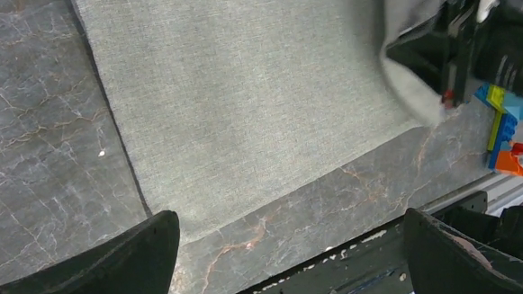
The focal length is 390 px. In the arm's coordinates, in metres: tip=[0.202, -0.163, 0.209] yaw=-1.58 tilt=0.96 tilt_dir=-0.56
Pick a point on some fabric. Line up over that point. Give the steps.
Fabric: pixel (236, 34)
Going straight down, the gripper lands at: (139, 168)
Gap right in the image ≈ 0.088 m
Gap up in the image ≈ 0.113 m
Image right, in the arm's axes = (cos(yaw), sin(yaw)) = (cos(-1.58), sin(-1.58)) = (-0.009, -1.000)
Image up, in the arm's axes = (-sin(yaw), cos(yaw)) = (1.000, -0.009)
Move = gap right × image right + gap up × image up = 0.088 × (-0.009, -1.000) + 0.113 × (1.000, -0.009) = (0.112, -0.089) m
New position = tip + move = (0.202, -0.163) + (0.112, -0.089) = (0.314, -0.252) m
Distance to move = √(0.112² + (-0.089)²) = 0.143 m
Already lined up (within 0.02 m)? 0.143 ≥ 0.02, so no
